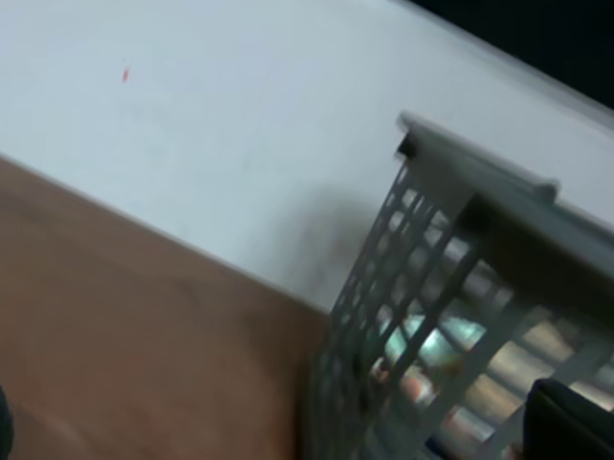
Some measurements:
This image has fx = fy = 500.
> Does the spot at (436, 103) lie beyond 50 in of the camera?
no
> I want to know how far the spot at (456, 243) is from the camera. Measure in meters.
About 0.288 m.
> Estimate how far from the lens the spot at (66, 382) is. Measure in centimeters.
36.3 cm or so.
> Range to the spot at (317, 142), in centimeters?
The depth is 61.5 cm.
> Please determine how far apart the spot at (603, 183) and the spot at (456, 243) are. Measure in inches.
I get 17.5 in.
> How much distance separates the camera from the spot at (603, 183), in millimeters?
The depth is 637 mm.
